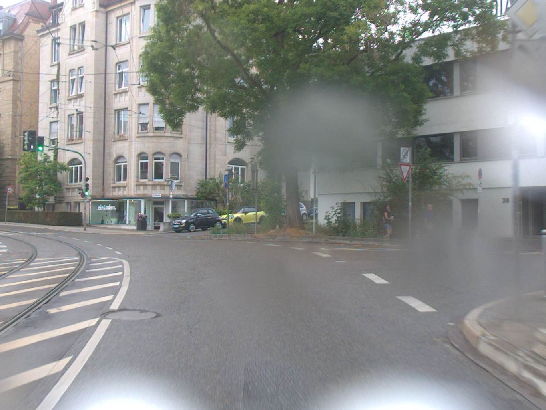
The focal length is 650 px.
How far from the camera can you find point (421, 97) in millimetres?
28775

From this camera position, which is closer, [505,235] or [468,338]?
[468,338]

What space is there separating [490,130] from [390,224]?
23.8 feet

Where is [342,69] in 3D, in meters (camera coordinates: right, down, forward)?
(2.57, -4.75, 23.80)

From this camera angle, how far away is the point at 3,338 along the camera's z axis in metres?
7.19

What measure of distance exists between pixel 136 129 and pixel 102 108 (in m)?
5.08

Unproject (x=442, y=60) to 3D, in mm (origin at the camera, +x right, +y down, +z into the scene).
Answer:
(7556, -6125, 28888)

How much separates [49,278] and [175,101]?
20599 mm

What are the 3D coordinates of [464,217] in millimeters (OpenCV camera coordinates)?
(9349, 565, 31905)

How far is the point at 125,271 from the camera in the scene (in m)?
14.1

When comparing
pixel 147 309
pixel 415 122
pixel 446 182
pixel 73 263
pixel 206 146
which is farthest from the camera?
pixel 206 146

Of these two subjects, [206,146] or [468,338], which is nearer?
[468,338]

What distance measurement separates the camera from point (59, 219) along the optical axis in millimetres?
51028

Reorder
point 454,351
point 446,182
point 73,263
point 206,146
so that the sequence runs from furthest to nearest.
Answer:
1. point 206,146
2. point 446,182
3. point 73,263
4. point 454,351

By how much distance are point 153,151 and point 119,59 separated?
28.6 feet

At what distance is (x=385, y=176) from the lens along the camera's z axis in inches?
1365

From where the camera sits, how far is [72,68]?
54904mm

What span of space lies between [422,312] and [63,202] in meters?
50.5

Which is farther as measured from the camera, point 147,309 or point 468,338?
point 147,309

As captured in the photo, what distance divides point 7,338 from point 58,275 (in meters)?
6.47

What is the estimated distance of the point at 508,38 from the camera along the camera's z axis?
27239 mm

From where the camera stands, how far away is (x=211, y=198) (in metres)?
51.1

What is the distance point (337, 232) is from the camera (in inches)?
1265
